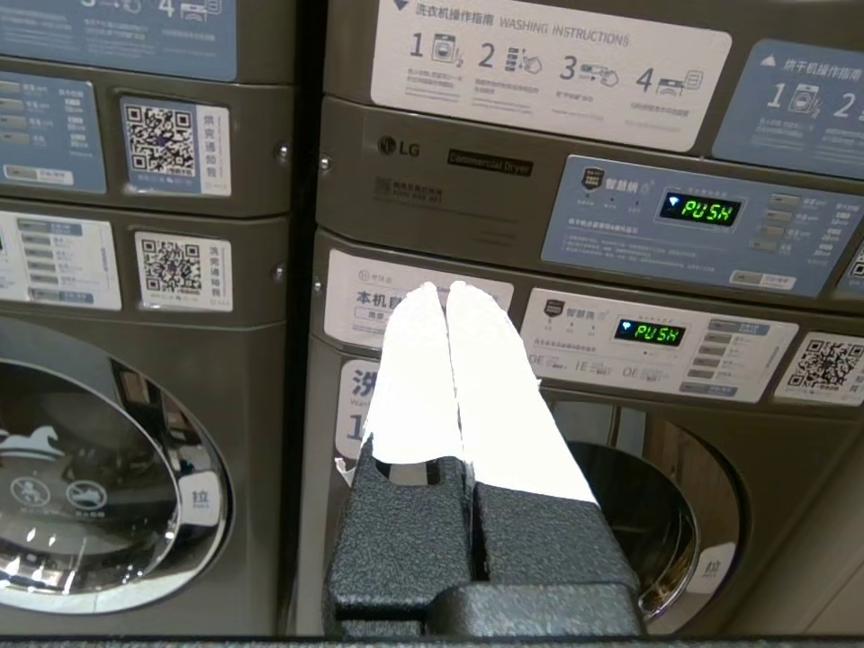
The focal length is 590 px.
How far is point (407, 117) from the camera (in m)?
0.52
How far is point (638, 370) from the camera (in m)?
0.63
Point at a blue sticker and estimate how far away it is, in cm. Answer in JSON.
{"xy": [839, 113], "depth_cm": 49.1}
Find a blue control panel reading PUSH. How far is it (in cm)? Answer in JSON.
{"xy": [647, 221], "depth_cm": 54.5}
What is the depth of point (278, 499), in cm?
84.6
